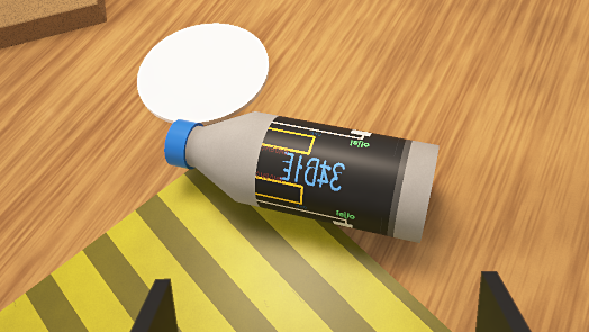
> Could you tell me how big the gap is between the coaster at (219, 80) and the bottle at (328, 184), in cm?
About 2.8 cm
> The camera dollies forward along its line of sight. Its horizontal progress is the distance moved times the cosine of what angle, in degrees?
About 57°
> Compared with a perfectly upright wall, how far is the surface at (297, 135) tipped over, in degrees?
About 82°
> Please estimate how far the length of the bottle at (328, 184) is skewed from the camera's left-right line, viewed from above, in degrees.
About 17°
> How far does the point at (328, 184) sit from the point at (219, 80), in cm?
About 15.2 cm
